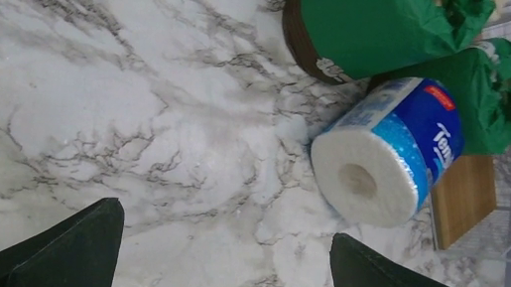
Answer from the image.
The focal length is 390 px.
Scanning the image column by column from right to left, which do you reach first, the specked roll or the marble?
the specked roll
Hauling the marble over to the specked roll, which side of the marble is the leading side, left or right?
right
